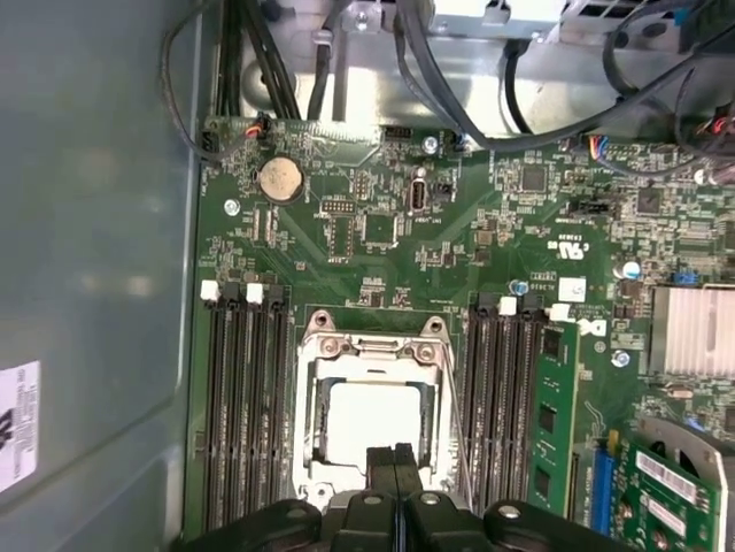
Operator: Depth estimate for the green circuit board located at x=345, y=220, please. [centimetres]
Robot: 22.2 centimetres
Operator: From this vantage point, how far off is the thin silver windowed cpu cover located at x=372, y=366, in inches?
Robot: 8.5 inches
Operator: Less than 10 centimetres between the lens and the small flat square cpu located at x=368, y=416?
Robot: no
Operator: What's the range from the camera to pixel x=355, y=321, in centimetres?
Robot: 22.2 centimetres
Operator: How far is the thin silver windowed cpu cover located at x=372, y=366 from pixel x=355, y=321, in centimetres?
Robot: 2.3 centimetres
